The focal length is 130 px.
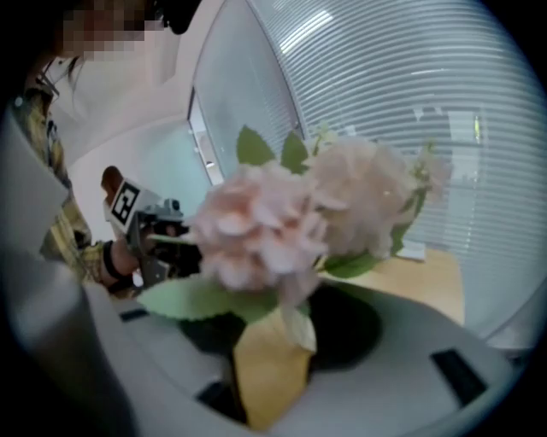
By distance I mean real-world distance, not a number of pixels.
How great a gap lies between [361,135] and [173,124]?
2.741 m

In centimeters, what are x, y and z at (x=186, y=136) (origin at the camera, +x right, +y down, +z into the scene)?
(-154.3, -137.4, 177.3)

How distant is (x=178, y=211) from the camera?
191mm

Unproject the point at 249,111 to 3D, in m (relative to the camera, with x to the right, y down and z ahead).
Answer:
(-0.148, -0.608, 0.621)

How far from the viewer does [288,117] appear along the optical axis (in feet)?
1.559

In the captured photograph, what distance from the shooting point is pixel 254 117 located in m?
0.622

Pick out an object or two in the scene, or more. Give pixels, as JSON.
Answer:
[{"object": "blooms", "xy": [291, 223]}]

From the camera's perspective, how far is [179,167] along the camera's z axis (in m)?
1.773

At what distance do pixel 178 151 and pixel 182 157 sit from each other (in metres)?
0.132

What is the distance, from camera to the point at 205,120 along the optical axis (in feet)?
3.719

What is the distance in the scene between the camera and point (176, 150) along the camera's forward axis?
170.4cm

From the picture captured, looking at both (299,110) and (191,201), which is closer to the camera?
(299,110)

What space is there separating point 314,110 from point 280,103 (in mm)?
175

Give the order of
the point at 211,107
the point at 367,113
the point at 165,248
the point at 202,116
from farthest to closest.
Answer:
the point at 202,116
the point at 211,107
the point at 367,113
the point at 165,248

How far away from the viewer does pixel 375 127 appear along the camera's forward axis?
27.7 cm

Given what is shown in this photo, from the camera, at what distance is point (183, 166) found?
1.804 meters

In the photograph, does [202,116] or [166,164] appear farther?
[166,164]

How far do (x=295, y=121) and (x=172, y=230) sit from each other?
53.8cm
